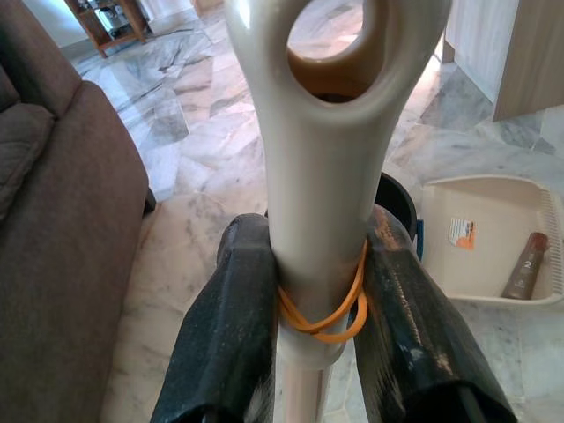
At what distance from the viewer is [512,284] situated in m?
0.645

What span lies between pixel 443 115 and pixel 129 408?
1226 mm

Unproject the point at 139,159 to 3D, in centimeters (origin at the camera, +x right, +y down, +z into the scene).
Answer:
(-46.2, -16.0, 114.3)

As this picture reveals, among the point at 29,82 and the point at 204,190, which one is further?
the point at 204,190

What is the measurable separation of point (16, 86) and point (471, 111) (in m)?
1.262

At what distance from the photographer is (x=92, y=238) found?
839 mm

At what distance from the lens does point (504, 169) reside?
3.213ft

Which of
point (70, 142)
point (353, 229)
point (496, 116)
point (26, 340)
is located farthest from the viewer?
point (496, 116)

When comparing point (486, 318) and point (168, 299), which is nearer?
point (486, 318)

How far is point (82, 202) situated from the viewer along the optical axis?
2.736 feet

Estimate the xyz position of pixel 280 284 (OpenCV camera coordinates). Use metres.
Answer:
(-0.001, 0.016, 0.079)

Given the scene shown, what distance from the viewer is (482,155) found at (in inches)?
40.58

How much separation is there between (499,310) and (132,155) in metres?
1.043

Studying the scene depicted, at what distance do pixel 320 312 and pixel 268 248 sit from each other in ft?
0.061

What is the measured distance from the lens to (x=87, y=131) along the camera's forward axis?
0.902 m

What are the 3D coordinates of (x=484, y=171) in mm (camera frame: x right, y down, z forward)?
(548, -107, 993)

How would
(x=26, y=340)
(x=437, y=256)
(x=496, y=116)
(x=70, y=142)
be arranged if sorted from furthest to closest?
(x=496, y=116), (x=70, y=142), (x=437, y=256), (x=26, y=340)

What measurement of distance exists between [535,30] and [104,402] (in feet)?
4.560

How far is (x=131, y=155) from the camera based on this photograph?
3.573ft

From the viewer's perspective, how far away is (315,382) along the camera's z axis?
0.408ft

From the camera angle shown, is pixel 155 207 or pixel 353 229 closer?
pixel 353 229

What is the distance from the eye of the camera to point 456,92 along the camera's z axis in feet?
4.049

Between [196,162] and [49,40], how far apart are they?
1.952 ft
